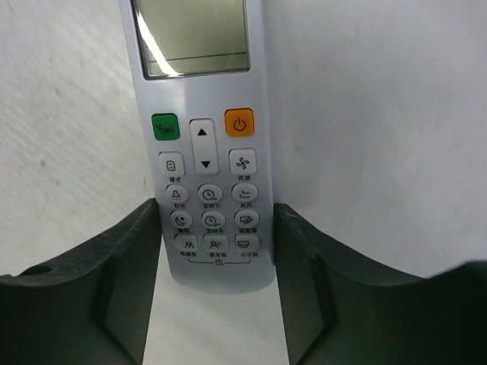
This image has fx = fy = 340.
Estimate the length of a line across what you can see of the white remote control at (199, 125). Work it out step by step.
Actual size ≈ 4.5 cm
Edge pixels: (143, 128), (267, 122)
Size in the image = √((267 − 143)² + (128 − 122)²) = 124 px
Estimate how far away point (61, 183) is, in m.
0.161
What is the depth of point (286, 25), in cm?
12.3
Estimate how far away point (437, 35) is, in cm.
12.0
